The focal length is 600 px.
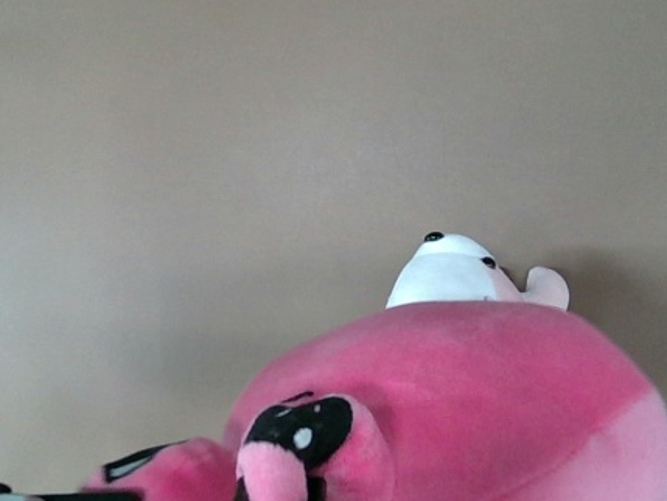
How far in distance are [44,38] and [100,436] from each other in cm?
65.9

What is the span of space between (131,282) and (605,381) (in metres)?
0.79

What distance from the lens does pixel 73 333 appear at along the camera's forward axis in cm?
100.0

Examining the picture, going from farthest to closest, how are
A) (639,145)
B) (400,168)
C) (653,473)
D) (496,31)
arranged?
(400,168) → (496,31) → (639,145) → (653,473)

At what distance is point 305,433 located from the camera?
147 millimetres

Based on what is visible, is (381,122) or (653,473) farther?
(381,122)

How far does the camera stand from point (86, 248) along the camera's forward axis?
0.95 meters

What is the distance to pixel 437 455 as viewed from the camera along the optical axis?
0.542ft

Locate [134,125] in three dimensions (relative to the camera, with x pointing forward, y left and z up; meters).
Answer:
(0.854, 0.281, 0.176)

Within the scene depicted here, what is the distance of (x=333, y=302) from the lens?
661mm

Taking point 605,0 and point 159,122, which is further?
point 159,122

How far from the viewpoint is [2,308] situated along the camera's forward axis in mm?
1158

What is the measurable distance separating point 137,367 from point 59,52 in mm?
513

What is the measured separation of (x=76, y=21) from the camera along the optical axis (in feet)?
3.03

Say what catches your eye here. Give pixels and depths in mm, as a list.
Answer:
- toy (488,430): 173 mm

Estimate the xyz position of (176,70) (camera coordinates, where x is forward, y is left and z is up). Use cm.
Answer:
(79.2, 20.4, 23.2)

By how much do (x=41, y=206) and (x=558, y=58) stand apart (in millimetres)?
871

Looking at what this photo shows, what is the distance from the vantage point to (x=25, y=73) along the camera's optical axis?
102.8cm
